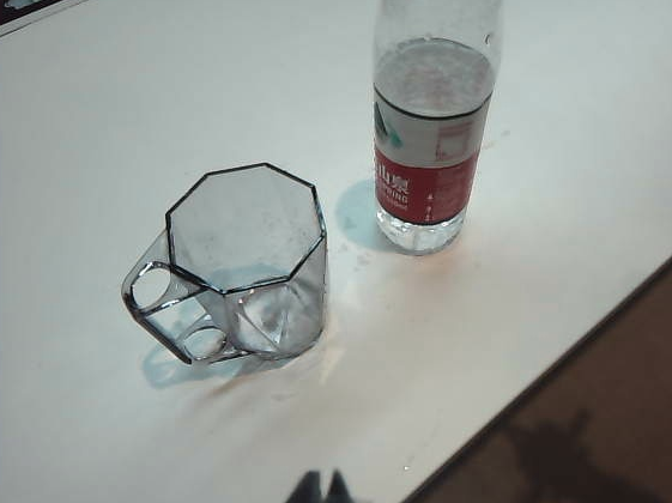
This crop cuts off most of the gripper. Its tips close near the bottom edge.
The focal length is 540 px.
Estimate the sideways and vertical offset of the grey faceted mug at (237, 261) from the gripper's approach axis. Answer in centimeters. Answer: left by 8.5 centimeters, down by 8.6 centimeters
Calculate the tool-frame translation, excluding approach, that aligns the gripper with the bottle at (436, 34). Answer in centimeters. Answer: right by 3.6 centimeters, up by 5.4 centimeters
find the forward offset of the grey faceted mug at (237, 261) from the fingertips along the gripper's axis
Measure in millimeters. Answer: 252 millimeters
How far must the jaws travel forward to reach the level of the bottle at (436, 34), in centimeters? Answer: 21.8 centimeters
